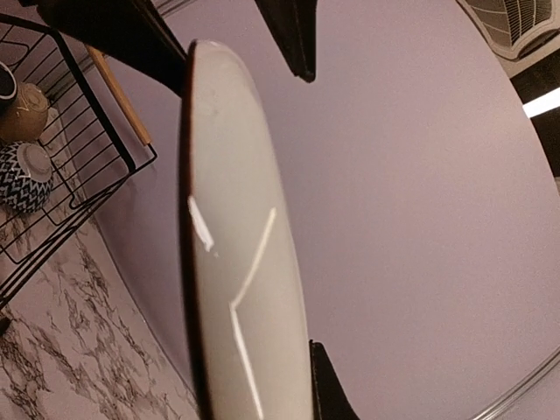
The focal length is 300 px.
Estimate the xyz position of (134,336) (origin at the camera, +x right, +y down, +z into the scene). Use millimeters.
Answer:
(-249, 231, 472)

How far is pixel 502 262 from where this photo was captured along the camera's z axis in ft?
1.63

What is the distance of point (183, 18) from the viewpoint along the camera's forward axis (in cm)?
55.0

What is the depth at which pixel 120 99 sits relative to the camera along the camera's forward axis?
444mm

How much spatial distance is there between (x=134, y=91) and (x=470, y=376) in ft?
3.17

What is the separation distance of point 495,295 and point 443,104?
0.41 meters

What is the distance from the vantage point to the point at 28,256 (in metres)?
0.33

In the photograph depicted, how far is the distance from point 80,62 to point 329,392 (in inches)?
29.83

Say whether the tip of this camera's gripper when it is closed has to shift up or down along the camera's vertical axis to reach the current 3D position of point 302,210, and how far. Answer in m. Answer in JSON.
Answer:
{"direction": "up", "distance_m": 0.048}

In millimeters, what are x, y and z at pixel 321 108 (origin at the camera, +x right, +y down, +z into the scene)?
(89, -181, 526)

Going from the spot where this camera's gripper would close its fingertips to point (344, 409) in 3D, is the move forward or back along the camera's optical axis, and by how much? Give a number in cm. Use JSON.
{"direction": "back", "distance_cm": 3.5}

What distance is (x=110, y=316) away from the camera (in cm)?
44.4

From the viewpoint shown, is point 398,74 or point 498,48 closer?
point 398,74

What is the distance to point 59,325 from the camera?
326 mm

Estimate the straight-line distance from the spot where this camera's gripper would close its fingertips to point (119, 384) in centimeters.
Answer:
42.4

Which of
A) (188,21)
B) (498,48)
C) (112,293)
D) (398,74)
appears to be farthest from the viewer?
(498,48)

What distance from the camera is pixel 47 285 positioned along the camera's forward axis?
341 mm

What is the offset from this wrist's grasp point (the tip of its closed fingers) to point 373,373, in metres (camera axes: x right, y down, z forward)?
(0.201, 0.281, 0.429)

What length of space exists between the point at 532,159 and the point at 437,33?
346mm

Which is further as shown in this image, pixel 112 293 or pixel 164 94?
pixel 164 94

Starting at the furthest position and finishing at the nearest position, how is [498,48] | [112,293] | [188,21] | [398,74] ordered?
[498,48] > [188,21] > [398,74] > [112,293]

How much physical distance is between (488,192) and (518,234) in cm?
12.5

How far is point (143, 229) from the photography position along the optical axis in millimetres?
552

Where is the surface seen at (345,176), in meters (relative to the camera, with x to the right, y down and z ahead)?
(0.129, -0.056, 0.524)

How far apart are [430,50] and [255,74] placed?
36.5cm

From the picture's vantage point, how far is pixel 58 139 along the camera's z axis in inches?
20.18
